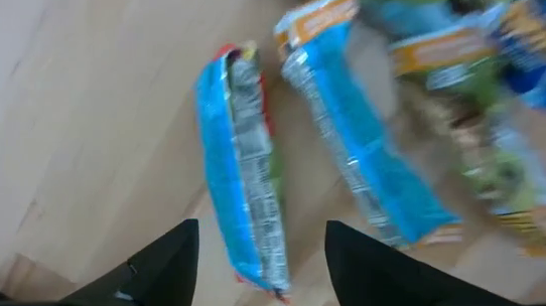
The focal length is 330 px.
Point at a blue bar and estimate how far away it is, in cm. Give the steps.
Position in the image: (245, 174)
Endpoints: (206, 178), (272, 169)
Span in the image = √((272 - 206)² + (178 - 169)²) = 67 px
Physical span ≈ 3.0 cm
Depth = focal length × physical span / span in the image = 330 × 3.0 / 67 = 14.8 cm
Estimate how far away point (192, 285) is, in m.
0.099
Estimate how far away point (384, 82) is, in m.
0.151
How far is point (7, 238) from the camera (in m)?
0.188
